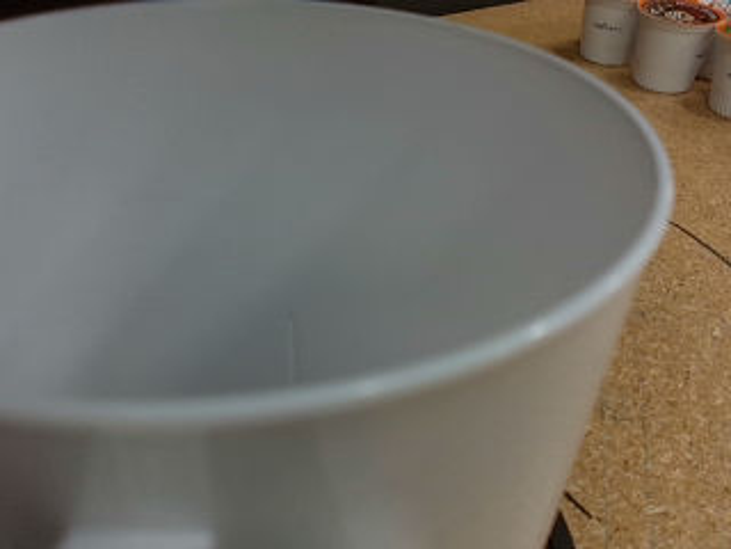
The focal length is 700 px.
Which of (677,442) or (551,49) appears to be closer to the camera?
(677,442)

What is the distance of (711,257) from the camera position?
10.99 inches

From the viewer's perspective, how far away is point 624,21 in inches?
16.97

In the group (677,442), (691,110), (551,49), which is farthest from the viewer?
(551,49)

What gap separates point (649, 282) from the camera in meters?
0.26

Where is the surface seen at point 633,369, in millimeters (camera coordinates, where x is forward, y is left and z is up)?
(224, -82, -30)

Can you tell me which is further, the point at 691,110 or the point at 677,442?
the point at 691,110

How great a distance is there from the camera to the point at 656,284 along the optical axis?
0.26 meters

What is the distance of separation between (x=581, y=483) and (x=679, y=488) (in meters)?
0.03

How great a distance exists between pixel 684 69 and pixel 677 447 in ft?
0.93

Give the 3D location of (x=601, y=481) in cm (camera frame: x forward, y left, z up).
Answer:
(18.8, -6.0, -5.5)

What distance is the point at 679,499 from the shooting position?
0.18 metres

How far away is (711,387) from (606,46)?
0.29m

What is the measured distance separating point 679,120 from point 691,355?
0.20m

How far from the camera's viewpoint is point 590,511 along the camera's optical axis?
180mm

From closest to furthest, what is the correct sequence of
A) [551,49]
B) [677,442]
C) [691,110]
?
[677,442]
[691,110]
[551,49]

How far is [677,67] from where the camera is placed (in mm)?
408

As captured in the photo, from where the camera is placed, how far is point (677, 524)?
17.9 centimetres

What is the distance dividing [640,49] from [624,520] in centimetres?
32.2

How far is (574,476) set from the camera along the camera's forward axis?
189 mm

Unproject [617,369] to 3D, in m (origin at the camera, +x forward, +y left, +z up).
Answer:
(0.223, -0.077, -0.030)

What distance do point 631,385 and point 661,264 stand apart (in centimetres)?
7.4
